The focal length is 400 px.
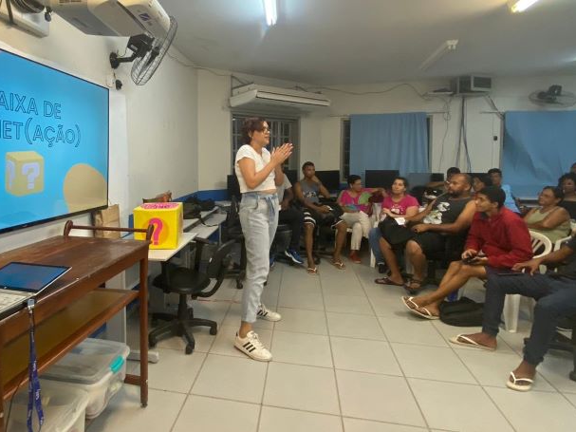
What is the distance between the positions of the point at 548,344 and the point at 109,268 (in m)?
2.40

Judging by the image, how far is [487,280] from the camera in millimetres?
2993

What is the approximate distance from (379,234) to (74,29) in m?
3.41

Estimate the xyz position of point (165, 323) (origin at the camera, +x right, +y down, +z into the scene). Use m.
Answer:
(-0.87, 0.76, 2.73)

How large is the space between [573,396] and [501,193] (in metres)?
1.32

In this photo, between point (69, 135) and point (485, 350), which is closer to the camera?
point (69, 135)

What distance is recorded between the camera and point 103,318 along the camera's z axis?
64.2 inches

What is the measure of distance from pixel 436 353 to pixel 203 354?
5.05 feet

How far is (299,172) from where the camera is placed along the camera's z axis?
21.6 ft

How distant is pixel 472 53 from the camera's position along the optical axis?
4990mm

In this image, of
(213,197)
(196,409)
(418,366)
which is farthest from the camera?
(213,197)

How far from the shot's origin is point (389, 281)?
4.26 meters

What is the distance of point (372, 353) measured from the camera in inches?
107

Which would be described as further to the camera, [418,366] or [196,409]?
[418,366]

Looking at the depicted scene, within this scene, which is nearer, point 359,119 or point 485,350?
point 485,350

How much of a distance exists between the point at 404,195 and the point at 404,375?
253 centimetres

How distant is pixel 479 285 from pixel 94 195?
3.82 metres

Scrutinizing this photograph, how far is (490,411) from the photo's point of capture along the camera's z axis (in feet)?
7.15

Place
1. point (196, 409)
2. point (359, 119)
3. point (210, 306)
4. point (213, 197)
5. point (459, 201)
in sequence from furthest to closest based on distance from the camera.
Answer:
point (359, 119), point (213, 197), point (459, 201), point (210, 306), point (196, 409)

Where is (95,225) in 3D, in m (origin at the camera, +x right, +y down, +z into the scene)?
(-1.26, 0.06, 2.48)

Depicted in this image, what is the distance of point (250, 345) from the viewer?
2558 millimetres

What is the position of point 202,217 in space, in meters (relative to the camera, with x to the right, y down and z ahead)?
(-0.89, 0.02, 4.03)

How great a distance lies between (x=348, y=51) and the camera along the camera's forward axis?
4730 millimetres
